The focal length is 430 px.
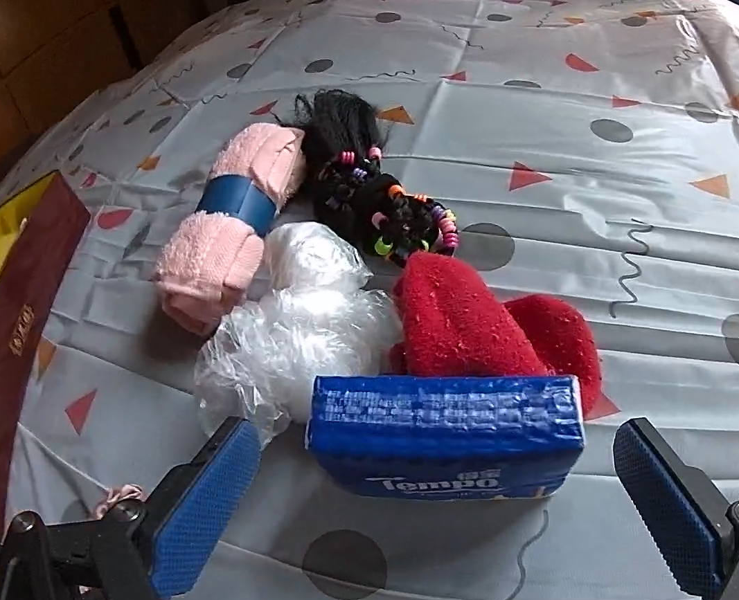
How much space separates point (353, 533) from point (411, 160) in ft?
0.67

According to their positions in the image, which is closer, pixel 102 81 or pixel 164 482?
pixel 164 482

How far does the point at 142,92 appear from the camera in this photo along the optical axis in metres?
0.48

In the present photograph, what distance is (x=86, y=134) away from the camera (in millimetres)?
465

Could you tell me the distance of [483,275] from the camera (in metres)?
0.19

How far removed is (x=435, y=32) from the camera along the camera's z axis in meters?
0.40

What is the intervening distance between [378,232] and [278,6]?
63.1 centimetres

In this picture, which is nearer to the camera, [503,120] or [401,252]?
[401,252]

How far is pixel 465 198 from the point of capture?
22.2 centimetres

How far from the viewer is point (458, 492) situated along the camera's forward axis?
117mm

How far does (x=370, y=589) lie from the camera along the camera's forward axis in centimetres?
12.3

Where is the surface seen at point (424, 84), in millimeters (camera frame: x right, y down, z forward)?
(39, -172, 308)

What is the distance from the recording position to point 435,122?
271mm

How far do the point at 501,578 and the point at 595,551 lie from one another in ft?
0.11

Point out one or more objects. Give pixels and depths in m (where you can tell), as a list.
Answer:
- blue Tempo tissue pack [447,412]: 0.105 m
- crumpled clear plastic bag [301,324]
- rolled pink towel [233,225]: 0.193 m
- patterned bedsheet [681,225]: 0.181 m
- red fuzzy sock [474,324]: 0.129 m

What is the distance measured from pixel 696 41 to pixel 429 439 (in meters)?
0.44

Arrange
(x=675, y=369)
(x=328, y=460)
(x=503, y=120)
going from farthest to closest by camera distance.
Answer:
(x=503, y=120) → (x=675, y=369) → (x=328, y=460)

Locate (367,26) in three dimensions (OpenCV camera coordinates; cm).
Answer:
(-1.4, -31.5, 42.2)
